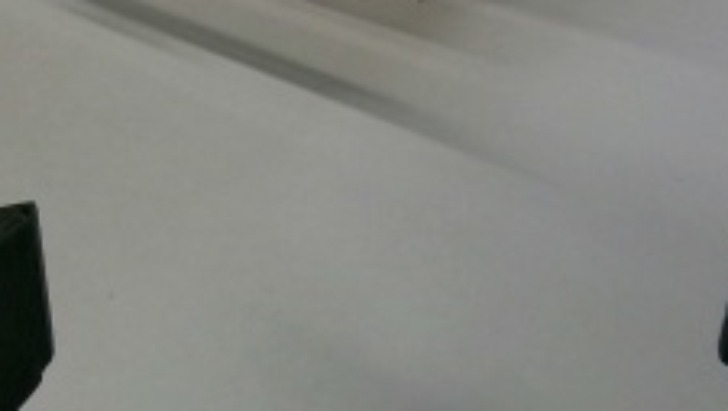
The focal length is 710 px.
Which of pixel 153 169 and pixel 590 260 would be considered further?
pixel 153 169

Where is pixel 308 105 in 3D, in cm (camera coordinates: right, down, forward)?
(-1.6, -3.0, 20.5)

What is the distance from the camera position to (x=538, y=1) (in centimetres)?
22.8

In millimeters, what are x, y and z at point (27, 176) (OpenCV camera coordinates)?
(-96, -8, 194)

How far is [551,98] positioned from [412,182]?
1.94 inches

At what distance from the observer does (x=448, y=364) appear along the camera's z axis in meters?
0.153

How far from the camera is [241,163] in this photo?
192 millimetres

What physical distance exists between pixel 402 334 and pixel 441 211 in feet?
0.116

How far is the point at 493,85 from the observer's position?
0.205m

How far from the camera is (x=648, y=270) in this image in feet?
0.538

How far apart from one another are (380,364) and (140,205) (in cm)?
7.8

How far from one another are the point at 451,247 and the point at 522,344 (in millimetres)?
29

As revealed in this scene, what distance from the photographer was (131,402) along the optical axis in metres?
0.151

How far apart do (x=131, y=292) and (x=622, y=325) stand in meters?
0.112

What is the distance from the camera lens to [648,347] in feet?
0.499

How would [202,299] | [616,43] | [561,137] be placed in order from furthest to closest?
[616,43] → [561,137] → [202,299]

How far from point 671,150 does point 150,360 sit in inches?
5.47

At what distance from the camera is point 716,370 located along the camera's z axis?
0.485 ft

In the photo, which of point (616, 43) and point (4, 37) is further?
point (4, 37)

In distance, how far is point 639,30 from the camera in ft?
0.706

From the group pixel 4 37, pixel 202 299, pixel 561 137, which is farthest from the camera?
pixel 4 37

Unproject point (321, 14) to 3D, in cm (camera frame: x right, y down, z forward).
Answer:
(-1.4, -6.4, 23.1)

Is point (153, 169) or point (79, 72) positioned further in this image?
point (79, 72)
